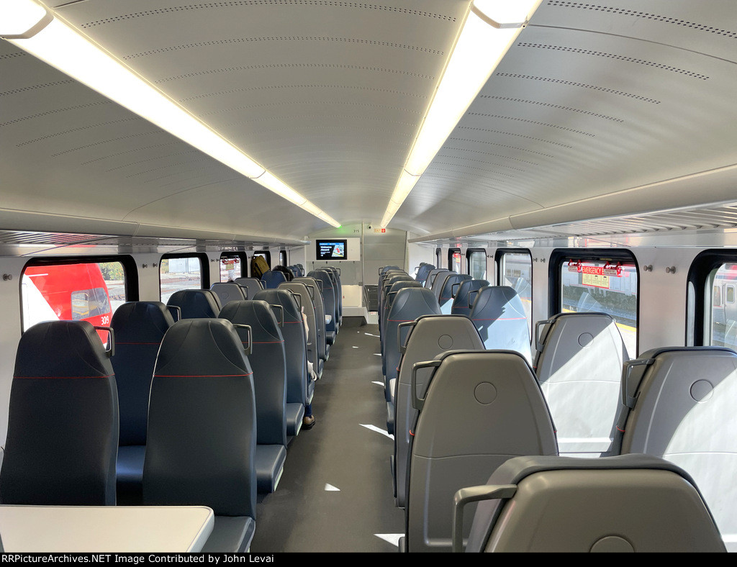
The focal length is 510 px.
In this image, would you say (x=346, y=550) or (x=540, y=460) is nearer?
(x=540, y=460)

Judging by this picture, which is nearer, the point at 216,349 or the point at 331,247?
the point at 216,349

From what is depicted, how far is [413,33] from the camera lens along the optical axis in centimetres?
218

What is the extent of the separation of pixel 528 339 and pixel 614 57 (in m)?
3.87

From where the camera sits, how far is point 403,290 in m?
5.86

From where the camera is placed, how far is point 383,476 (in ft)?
15.9

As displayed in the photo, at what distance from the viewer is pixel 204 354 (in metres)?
2.96

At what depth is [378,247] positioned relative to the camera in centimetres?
1917

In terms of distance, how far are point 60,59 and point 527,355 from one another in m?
4.85

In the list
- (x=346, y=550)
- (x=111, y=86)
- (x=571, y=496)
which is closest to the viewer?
(x=571, y=496)

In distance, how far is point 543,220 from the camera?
12.9 ft

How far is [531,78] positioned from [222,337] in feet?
7.01

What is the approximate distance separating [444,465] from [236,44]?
6.83ft

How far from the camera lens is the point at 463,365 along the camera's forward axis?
7.24 feet

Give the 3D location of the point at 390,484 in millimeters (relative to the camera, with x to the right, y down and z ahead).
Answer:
(200, 1836, 4652)

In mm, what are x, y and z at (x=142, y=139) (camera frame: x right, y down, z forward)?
(-1432, -913, 3225)

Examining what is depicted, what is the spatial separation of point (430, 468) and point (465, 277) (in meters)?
6.40

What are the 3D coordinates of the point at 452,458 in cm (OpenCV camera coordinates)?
(37, 78, 228)

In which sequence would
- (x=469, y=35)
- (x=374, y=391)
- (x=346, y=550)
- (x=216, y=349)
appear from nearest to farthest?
1. (x=469, y=35)
2. (x=216, y=349)
3. (x=346, y=550)
4. (x=374, y=391)

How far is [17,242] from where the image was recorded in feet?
12.3

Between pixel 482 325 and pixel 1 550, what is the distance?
4.94 meters

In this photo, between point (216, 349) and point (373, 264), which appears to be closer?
point (216, 349)

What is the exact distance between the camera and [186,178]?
4.51 metres
